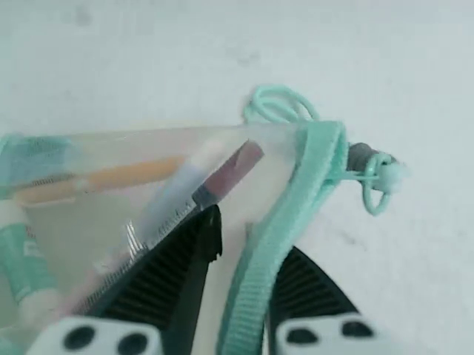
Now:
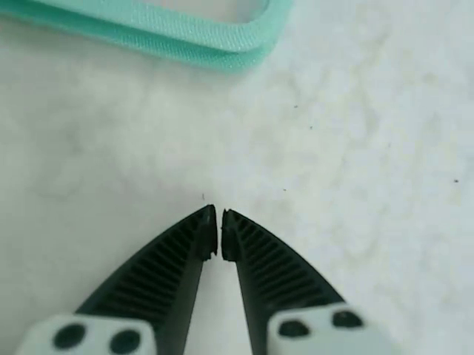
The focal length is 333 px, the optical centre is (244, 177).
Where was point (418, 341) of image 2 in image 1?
out of view
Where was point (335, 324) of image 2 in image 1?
on the gripper
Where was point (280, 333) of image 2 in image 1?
on the gripper
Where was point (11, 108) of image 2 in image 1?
out of view
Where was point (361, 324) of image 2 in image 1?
on the gripper
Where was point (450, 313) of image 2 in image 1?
out of view
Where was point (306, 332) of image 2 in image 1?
on the gripper
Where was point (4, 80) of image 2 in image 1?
out of view
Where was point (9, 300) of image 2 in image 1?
out of view
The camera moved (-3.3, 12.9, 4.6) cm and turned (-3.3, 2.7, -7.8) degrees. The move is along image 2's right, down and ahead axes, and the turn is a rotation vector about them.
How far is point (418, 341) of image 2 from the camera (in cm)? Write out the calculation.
Same point in image 1: out of view, so can't triangulate
Depth ≈ 17.3 cm
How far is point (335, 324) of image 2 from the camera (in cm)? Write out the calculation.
Same point in image 1: it moves with the camera, so can't triangulate
Depth ≈ 7.9 cm
